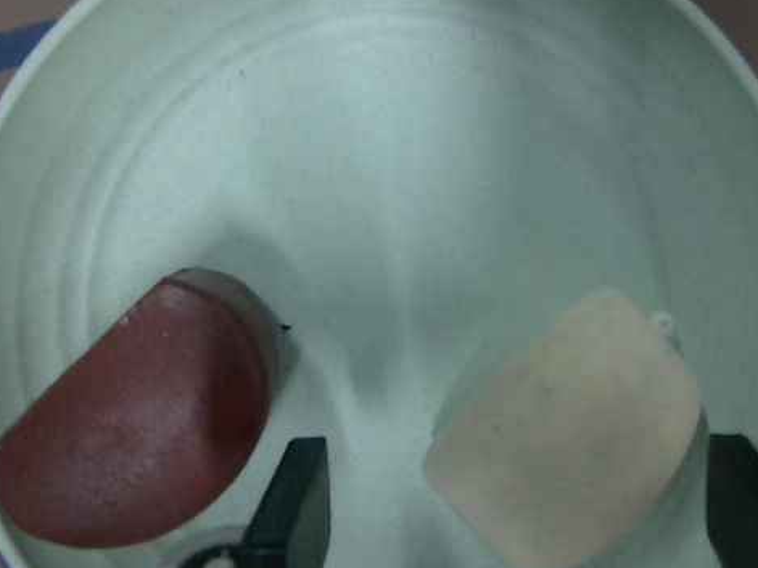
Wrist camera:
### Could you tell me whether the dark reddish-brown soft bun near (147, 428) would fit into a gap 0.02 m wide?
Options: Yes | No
No

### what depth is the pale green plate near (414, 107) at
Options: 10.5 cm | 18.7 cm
18.7 cm

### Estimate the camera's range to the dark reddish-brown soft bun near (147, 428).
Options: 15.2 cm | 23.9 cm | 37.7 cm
15.2 cm

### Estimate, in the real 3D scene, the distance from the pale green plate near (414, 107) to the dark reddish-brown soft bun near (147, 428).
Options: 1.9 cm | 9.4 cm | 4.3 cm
9.4 cm

